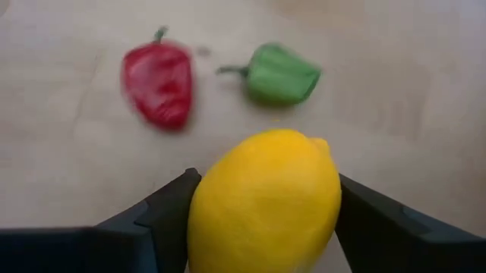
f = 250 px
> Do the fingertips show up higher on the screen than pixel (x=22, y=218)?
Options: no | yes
yes
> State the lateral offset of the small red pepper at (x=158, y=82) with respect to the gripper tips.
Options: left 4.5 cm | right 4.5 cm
left 4.5 cm
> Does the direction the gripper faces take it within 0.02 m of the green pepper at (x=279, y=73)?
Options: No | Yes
No
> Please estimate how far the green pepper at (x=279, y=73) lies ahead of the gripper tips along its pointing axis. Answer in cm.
1.0 cm.
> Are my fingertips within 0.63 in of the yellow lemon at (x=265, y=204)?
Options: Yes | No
No
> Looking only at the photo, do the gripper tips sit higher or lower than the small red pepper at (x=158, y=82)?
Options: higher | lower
lower
